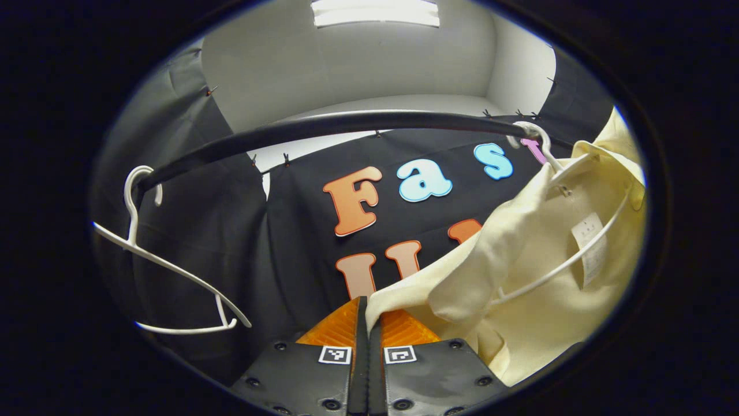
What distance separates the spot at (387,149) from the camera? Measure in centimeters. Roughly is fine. 88
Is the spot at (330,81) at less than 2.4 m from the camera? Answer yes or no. Yes
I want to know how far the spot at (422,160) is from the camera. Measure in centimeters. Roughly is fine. 78
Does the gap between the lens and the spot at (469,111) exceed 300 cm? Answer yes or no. No
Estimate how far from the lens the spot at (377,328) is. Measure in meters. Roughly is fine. 0.09
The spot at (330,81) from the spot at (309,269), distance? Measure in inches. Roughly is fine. 70
